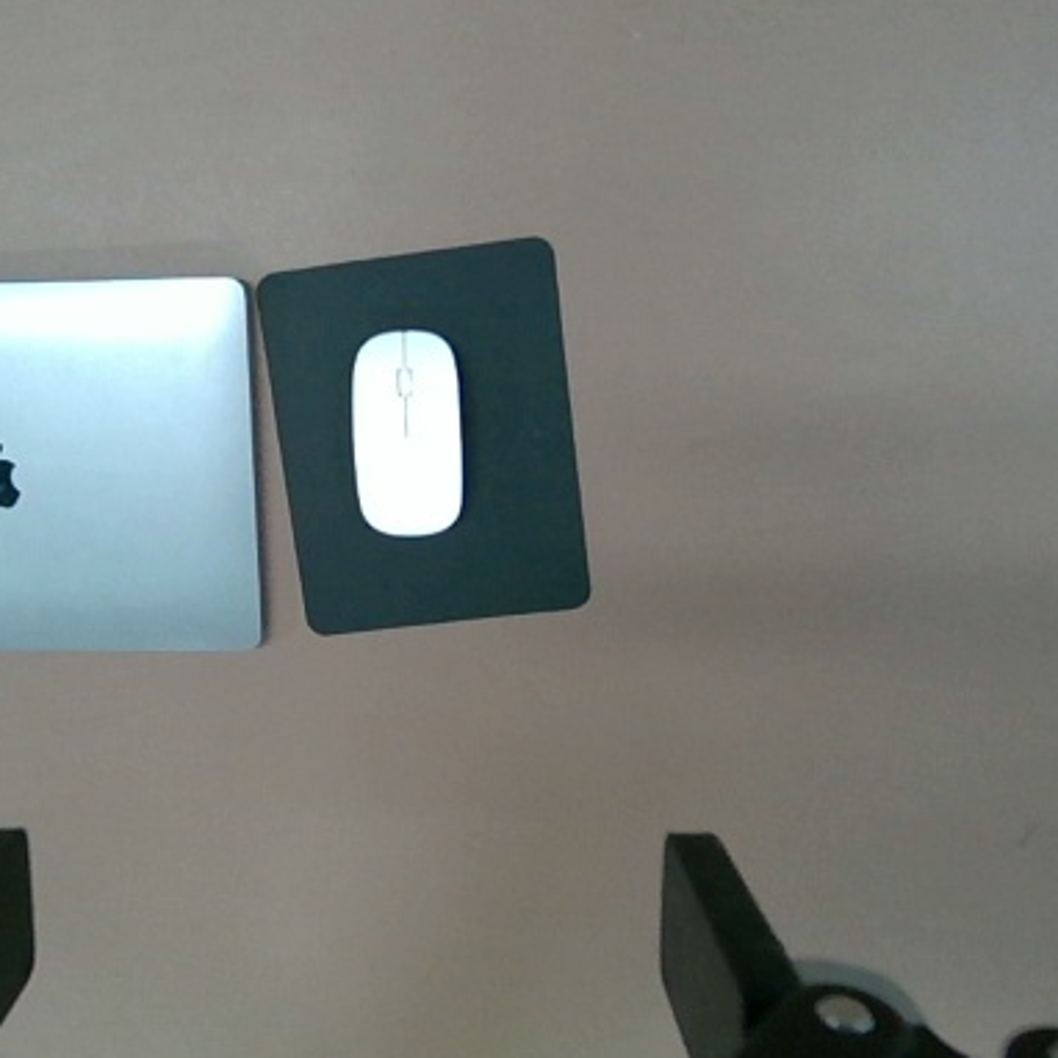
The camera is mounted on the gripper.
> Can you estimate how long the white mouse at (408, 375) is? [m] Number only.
0.112
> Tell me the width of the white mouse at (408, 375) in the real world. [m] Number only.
0.058
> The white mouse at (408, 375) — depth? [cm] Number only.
57.6
